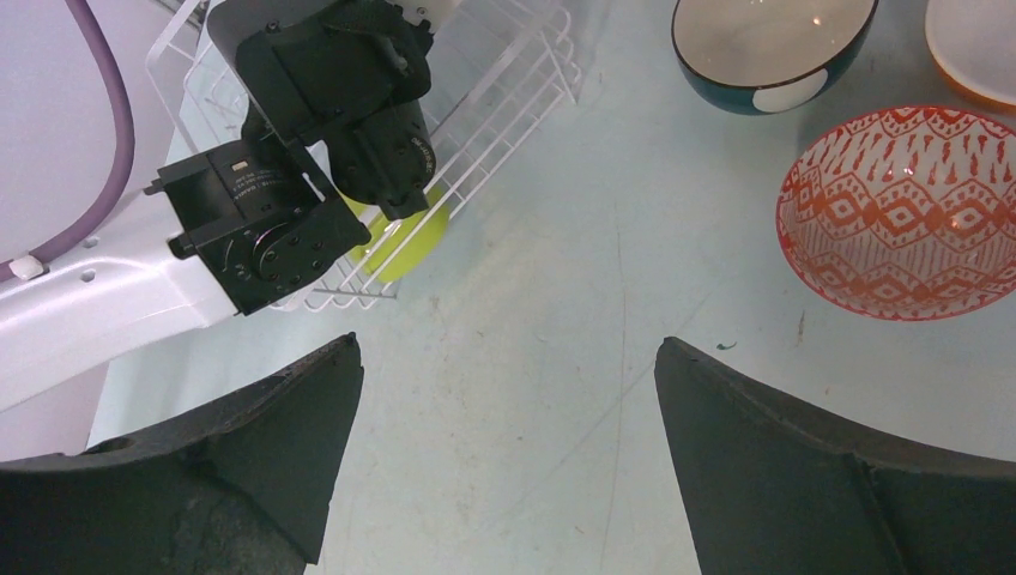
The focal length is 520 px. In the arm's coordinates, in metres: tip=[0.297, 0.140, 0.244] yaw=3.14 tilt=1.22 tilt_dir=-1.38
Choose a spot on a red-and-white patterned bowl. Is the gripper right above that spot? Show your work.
Red-and-white patterned bowl: at (897, 216)
Going straight down, the gripper lands at: (669, 396)
Offset right in the image ≈ 0.144 m
Offset up in the image ≈ 0.098 m
Image right, in the arm's axes = (cos(yaw), sin(yaw)) = (cos(3.14), sin(3.14)) = (-1.000, 0.002)
Image up, in the arm's axes = (-sin(yaw), cos(yaw)) = (-0.002, -1.000)
Move = offset right × image right + offset up × image up = 0.144 × (-1.000, 0.002) + 0.098 × (-0.002, -1.000) = (-0.144, -0.098) m
New position = tip + move = (0.297, 0.140) + (-0.144, -0.098) = (0.153, 0.042) m
Distance to move = √((-0.144)² + (-0.098)²) = 0.174 m
Lined up (within 0.02 m)? 0.174 ≥ 0.02, so no
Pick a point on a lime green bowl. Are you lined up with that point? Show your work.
Lime green bowl: at (407, 235)
Going straight down, the gripper lands at: (669, 396)
Offset right in the image ≈ -0.184 m
Offset up in the image ≈ 0.130 m
Image right, in the arm's axes = (cos(yaw), sin(yaw)) = (cos(3.14), sin(3.14)) = (-1.000, 0.002)
Image up, in the arm's axes = (-sin(yaw), cos(yaw)) = (-0.002, -1.000)
Move = offset right × image right + offset up × image up = -0.184 × (-1.000, 0.002) + 0.130 × (-0.002, -1.000) = (0.184, -0.130) m
New position = tip + move = (0.297, 0.140) + (0.184, -0.130) = (0.481, 0.010) m
Distance to move = √(0.184² + (-0.130)²) = 0.225 m
Lined up (within 0.02 m)? 0.225 ≥ 0.02, so no
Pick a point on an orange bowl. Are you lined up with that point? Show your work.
Orange bowl: at (977, 48)
Going straight down, the gripper lands at: (669, 396)
Offset right in the image ≈ 0.195 m
Offset up in the image ≈ 0.188 m
Image right, in the arm's axes = (cos(yaw), sin(yaw)) = (cos(3.14), sin(3.14)) = (-1.000, 0.002)
Image up, in the arm's axes = (-sin(yaw), cos(yaw)) = (-0.002, -1.000)
Move = offset right × image right + offset up × image up = 0.195 × (-1.000, 0.002) + 0.188 × (-0.002, -1.000) = (-0.195, -0.188) m
New position = tip + move = (0.297, 0.140) + (-0.195, -0.188) = (0.102, -0.048) m
Distance to move = √((-0.195)² + (-0.188)²) = 0.271 m
Lined up (within 0.02 m)? 0.271 ≥ 0.02, so no
